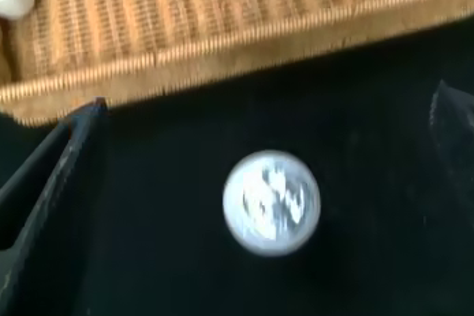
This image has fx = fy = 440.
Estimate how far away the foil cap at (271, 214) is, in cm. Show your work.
True size ≈ 4.5 cm
Edge pixels: (271, 151), (271, 256)
Size in the image = 256 - 151 = 105 px
Distance from the camera = focal length × true size / size in the image = 440 × 4.5 / 105 = 18.9 cm
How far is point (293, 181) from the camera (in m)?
0.188
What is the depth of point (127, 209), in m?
0.325
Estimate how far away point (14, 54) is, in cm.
34.8
